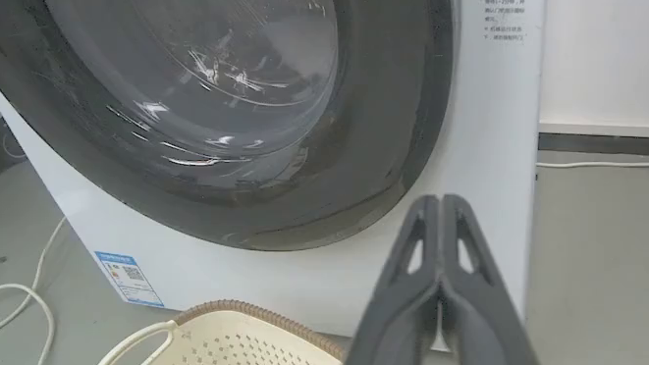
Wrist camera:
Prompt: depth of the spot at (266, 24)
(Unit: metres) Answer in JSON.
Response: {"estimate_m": 0.456}

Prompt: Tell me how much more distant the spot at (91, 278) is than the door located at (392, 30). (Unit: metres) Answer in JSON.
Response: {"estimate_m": 0.609}

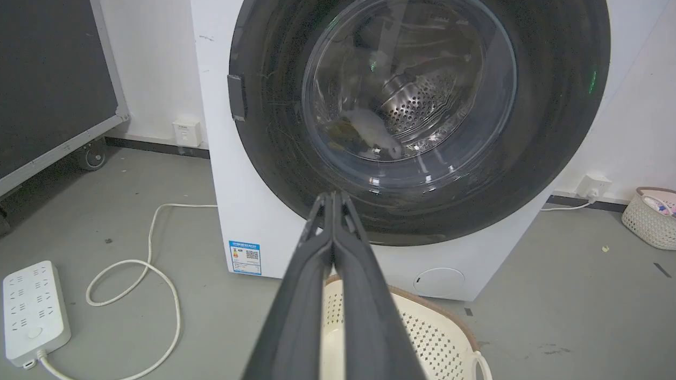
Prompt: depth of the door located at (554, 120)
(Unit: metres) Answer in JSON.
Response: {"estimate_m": 0.343}

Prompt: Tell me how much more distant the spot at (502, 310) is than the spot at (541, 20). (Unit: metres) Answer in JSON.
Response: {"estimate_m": 0.386}

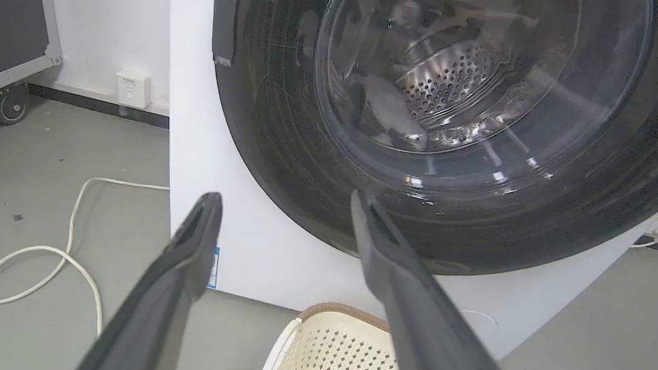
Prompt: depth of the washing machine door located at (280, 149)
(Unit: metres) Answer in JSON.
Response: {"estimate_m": 0.360}

